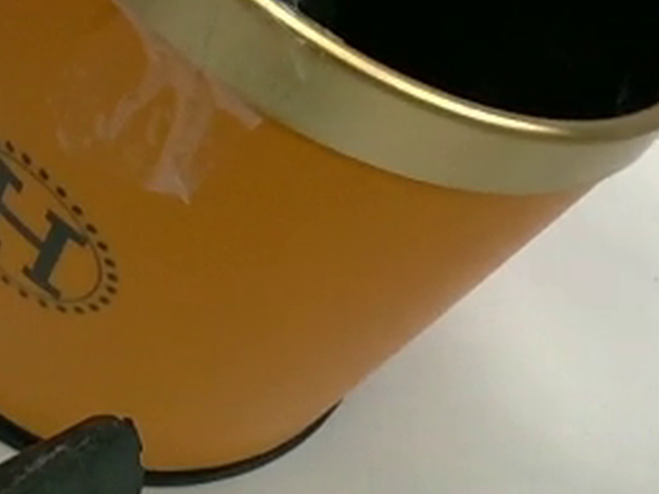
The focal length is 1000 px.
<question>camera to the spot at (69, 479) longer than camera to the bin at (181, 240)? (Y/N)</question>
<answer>N</answer>
